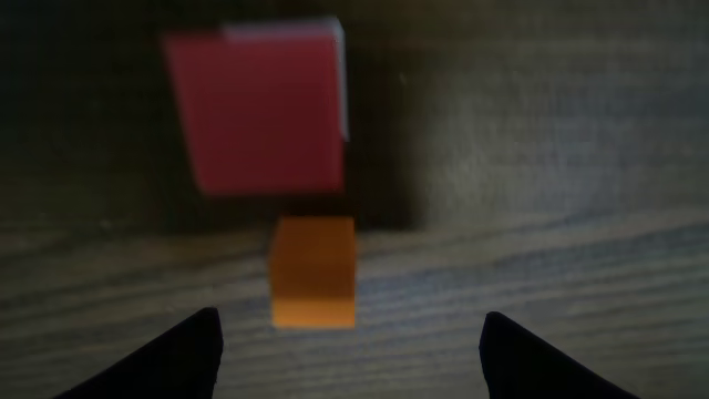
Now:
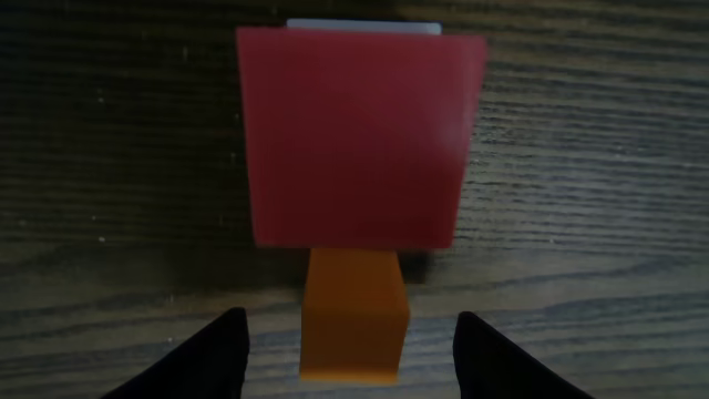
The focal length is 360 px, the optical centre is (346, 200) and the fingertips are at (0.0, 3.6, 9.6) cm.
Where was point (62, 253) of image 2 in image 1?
[74, 237]
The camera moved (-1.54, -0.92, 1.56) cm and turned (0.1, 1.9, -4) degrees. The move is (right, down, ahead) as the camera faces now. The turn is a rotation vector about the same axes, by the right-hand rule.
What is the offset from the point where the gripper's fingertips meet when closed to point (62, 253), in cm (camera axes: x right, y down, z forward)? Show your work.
Same point in image 1: (74, 237)
Lens distortion: small
Without the rotation = (74, 237) rotated by (-0.1, -1.9, 4) degrees = (53, 219)
Parallax in y = 219 - 253 = -34 px
Pixels from centre = 219 - 200 = 19 px
Depth = (focal length * move down - pixels from centre * move ahead) / parallax = (360 * (-0.92) - 19 * 1.56) / (-34) = (-331.2 - 29.64) / (-34) = -360.84 / (-34) = 10.6 cm
Right of the camera = (x - centre x) * depth / focal length = (62 - 346) * 10.6 / 360 = -8.4 cm
Down from the camera = (y - centre y) * depth / focal length = (253 - 200) * 10.6 / 360 = 1.6 cm
From the fingertips = (right, down, depth) - fingertips = (-8.4, 1.6, 10.6) - (0.0, 3.6, 9.6) = (-8.4, -2.0, 1.0) cm
Would the fingertips close on that exact spot? no
